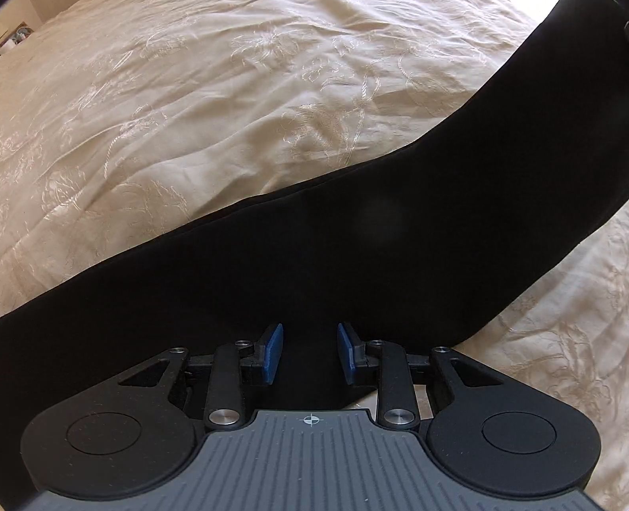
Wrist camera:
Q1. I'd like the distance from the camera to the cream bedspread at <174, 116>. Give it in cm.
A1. Maybe 21 centimeters.

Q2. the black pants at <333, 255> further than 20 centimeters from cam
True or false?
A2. false

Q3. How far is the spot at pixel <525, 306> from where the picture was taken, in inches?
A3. Roughly 6 inches.

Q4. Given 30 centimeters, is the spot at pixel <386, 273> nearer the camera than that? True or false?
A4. true

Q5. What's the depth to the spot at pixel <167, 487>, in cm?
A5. 4 centimeters from the camera.

